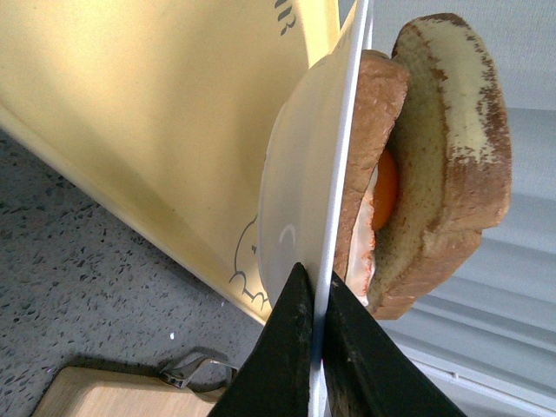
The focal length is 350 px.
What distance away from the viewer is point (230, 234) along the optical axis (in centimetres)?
20.1

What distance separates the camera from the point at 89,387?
0.394 feet

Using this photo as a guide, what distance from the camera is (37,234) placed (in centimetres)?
10.4

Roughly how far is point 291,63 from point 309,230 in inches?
6.82

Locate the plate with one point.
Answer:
(294, 174)

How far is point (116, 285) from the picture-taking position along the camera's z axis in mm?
136

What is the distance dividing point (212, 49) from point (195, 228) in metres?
0.08

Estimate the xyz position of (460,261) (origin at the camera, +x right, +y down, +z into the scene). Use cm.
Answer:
(6.0, 1.6, 11.3)

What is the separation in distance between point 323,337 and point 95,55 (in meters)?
0.10

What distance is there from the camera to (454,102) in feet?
0.33

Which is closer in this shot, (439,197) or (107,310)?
(439,197)

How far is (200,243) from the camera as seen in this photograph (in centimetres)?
17.3

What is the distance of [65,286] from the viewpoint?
0.12m

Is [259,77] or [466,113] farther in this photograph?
[259,77]

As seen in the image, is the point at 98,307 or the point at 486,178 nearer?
the point at 486,178

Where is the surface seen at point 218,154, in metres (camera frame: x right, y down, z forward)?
(-0.029, -0.029, 0.171)

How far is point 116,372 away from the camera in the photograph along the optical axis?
0.483ft

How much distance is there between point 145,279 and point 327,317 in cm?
9.8
